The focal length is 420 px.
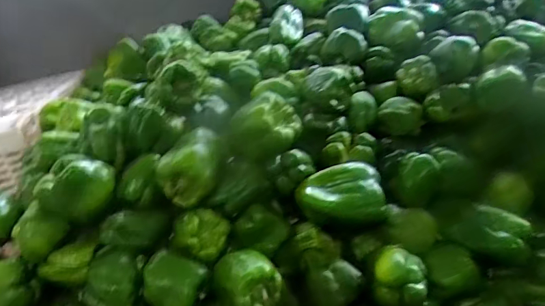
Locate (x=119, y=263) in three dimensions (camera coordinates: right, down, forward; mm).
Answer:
(-195, 141, 536)

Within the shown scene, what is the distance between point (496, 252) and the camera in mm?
591

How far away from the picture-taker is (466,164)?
2.054 feet

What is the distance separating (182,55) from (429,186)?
1.505ft

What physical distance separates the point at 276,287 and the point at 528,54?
2.019ft

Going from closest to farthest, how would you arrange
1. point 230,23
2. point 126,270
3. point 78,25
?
point 126,270 → point 230,23 → point 78,25

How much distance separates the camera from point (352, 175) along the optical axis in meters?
0.607

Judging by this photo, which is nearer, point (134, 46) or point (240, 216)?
point (240, 216)

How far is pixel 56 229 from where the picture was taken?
1.824 ft

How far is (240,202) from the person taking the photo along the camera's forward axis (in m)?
0.592

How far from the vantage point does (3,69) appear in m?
1.248

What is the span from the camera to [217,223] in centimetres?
56.8

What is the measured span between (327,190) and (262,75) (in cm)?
29.7

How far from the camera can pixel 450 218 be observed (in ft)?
2.036

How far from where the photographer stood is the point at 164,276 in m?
0.520

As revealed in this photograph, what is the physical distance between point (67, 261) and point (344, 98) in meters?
0.466

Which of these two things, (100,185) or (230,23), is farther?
(230,23)

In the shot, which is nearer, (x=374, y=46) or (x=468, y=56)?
(x=468, y=56)

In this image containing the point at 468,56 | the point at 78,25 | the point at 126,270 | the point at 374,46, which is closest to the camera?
the point at 126,270

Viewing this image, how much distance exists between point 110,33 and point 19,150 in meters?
0.665

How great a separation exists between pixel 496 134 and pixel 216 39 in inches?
23.02

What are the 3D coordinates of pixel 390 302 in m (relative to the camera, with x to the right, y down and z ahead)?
(0.147, 0.186, 0.527)

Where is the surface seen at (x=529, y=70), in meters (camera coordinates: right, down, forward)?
(0.463, -0.150, 0.761)
